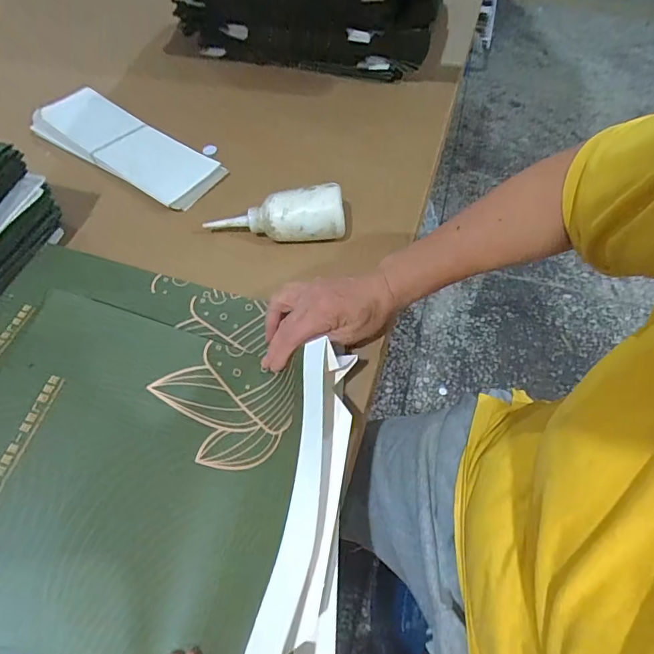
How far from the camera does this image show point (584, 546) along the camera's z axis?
0.216 m

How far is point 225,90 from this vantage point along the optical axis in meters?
0.706

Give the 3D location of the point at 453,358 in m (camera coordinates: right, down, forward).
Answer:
(0.356, 0.088, 1.263)

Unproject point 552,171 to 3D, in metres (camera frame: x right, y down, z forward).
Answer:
(0.192, -0.132, 0.381)

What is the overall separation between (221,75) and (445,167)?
3.757ft

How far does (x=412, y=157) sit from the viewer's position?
0.910 m

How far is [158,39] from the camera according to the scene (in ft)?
2.203

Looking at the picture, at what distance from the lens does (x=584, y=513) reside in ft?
0.718

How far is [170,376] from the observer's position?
0.418 metres

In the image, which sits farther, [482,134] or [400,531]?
[482,134]

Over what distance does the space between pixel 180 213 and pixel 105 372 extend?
23.6cm

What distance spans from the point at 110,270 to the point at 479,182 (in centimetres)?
146.9

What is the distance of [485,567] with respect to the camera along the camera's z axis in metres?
0.342

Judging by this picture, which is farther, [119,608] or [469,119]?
[469,119]

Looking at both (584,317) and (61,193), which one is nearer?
(61,193)

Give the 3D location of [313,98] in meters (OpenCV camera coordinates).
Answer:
(-0.021, -0.367, 0.718)

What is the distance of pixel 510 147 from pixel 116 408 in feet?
5.941

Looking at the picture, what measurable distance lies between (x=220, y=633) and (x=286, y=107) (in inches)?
28.27

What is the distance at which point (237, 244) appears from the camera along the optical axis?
0.555 metres

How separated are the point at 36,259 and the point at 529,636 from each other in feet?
1.863

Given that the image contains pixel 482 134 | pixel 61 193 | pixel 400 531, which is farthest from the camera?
pixel 482 134

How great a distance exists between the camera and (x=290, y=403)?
40.4 cm

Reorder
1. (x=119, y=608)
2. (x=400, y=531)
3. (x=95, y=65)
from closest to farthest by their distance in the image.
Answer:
(x=119, y=608) → (x=400, y=531) → (x=95, y=65)
